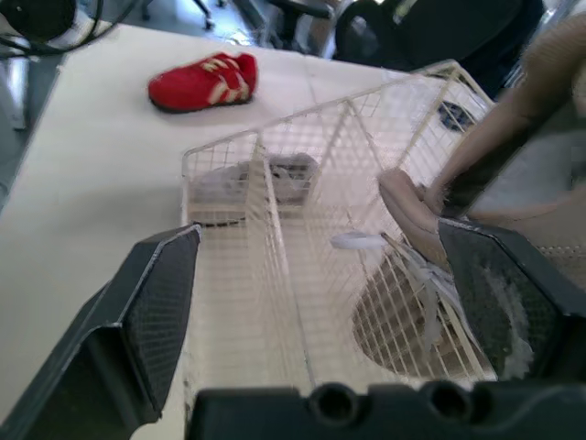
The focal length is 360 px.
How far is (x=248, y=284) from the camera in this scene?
0.38m

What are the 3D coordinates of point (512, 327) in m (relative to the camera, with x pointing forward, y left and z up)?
(0.071, -0.045, -0.022)

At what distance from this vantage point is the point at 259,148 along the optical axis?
0.30 meters

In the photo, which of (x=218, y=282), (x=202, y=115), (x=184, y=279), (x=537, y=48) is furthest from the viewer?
(x=202, y=115)

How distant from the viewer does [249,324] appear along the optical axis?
1.151ft

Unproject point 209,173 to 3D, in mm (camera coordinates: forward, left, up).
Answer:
(386, 89, 50)

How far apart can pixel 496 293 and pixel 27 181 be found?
0.45 meters

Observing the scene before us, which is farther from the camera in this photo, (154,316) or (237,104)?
(237,104)

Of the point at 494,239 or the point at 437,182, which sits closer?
the point at 494,239

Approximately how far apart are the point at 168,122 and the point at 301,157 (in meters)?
0.22

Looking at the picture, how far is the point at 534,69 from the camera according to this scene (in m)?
0.13

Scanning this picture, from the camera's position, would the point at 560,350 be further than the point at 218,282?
No

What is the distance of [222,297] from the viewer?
35.9 centimetres

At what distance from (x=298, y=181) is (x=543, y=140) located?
262mm

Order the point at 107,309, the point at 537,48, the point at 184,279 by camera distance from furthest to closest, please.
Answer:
1. the point at 537,48
2. the point at 184,279
3. the point at 107,309

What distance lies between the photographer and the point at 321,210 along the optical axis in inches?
17.84

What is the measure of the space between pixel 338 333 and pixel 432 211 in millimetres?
232

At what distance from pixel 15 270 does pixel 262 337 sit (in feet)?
0.76

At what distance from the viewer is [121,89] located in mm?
502

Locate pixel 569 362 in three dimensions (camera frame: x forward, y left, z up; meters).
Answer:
(0.061, -0.048, -0.025)

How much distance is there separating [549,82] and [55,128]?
0.49 meters

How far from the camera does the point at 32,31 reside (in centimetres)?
27.2

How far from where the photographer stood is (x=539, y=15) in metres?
0.90
